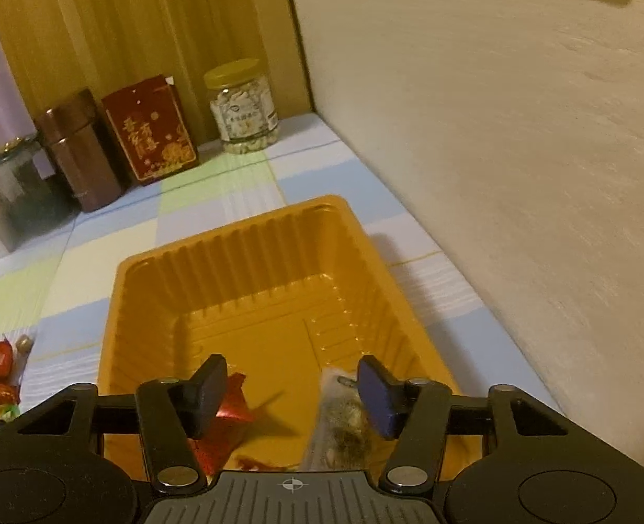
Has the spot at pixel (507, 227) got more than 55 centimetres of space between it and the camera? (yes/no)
No
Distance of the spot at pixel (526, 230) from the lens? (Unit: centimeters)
Its depth is about 23.3 centimetres.
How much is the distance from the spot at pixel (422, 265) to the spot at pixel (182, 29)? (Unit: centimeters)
Roughly 54.0 centimetres.
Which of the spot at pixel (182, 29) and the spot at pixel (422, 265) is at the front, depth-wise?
Should be the spot at pixel (422, 265).
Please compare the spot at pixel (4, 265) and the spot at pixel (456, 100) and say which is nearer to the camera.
It's the spot at pixel (456, 100).
